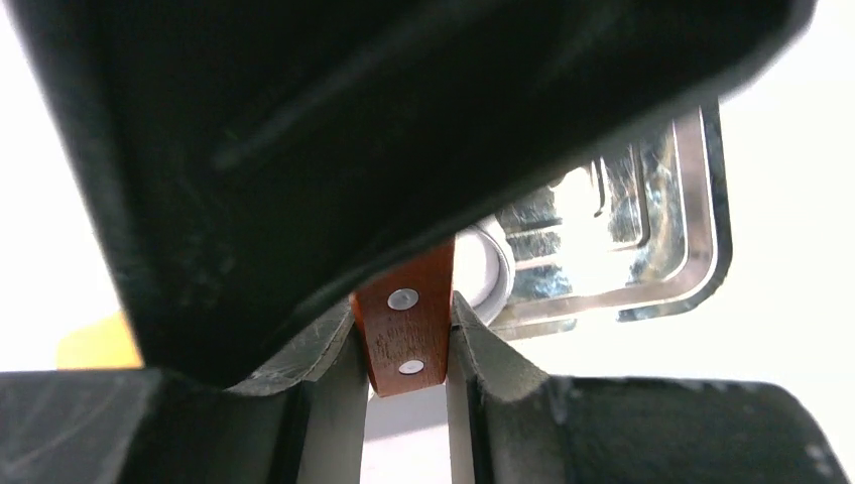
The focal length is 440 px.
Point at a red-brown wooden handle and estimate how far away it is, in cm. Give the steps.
Pixel: (404, 332)
Edges: (361, 333), (449, 311)
Size in pixels = √((449 − 361)² + (333 − 311)²) = 91 px
Physical size ≈ 2.1 cm
Depth = focal length × physical size ÷ size in pixels = 440 × 2.1 ÷ 91 = 10.2 cm
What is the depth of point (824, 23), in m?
0.243
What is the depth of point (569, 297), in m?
0.270
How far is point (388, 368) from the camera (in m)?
0.117
